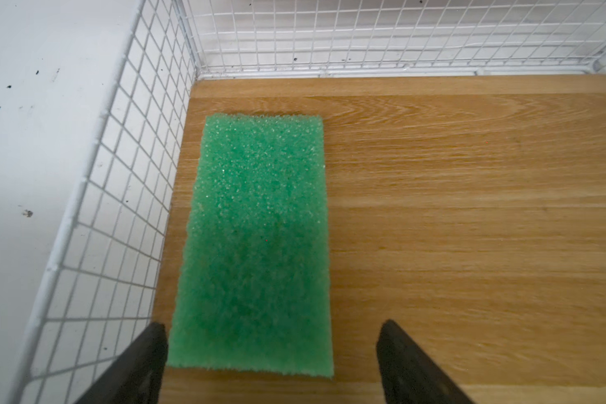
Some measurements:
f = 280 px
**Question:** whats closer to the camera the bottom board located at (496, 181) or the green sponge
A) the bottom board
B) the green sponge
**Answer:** B) the green sponge

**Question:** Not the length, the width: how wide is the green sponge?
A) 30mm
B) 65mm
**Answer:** B) 65mm

